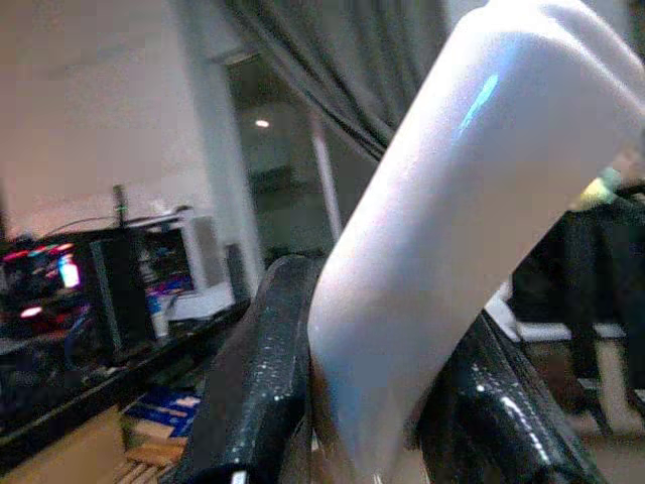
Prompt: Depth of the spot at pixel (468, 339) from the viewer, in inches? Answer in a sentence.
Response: The distance between the lens and the spot at pixel (468, 339) is 2.5 inches.

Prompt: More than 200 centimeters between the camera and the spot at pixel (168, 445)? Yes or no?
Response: No.

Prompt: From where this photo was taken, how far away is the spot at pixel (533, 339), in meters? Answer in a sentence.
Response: From the viewpoint of this photo, the spot at pixel (533, 339) is 0.772 meters away.

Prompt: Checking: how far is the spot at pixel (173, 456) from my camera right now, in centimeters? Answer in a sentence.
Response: The spot at pixel (173, 456) has a depth from the camera of 98.7 centimeters.

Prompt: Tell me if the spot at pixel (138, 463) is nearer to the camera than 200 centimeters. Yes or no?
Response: Yes.

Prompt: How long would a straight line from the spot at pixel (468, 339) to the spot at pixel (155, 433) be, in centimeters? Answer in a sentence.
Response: In the real scene, the spot at pixel (468, 339) and the spot at pixel (155, 433) are separated by 130.0 centimeters, point to point.

